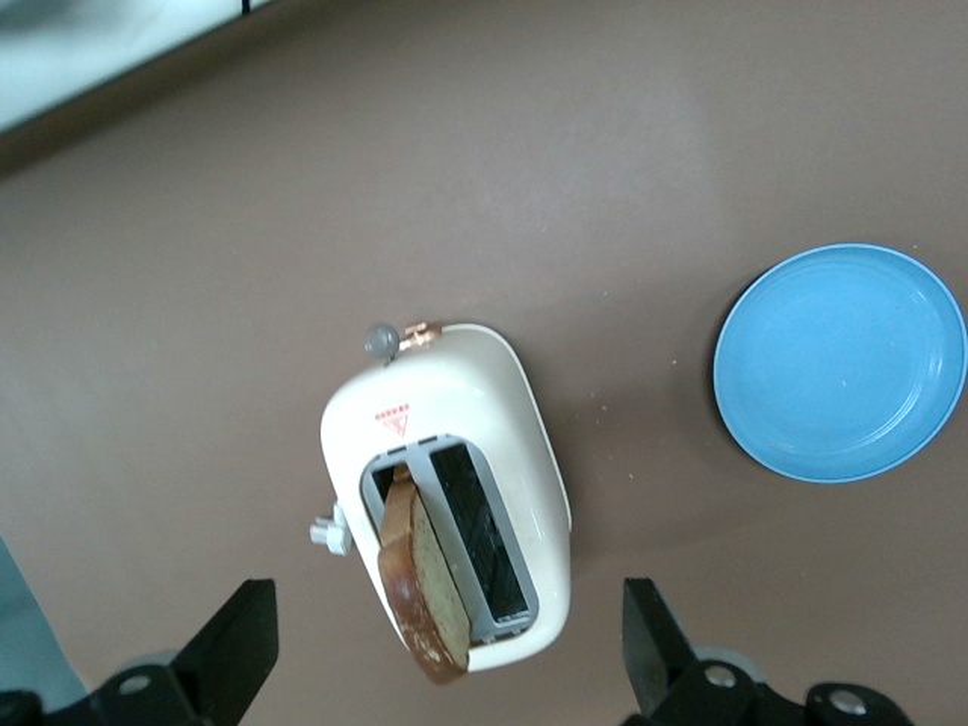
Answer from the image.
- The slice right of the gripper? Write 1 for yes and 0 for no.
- 0
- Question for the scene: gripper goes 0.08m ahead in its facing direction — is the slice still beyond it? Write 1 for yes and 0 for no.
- 1
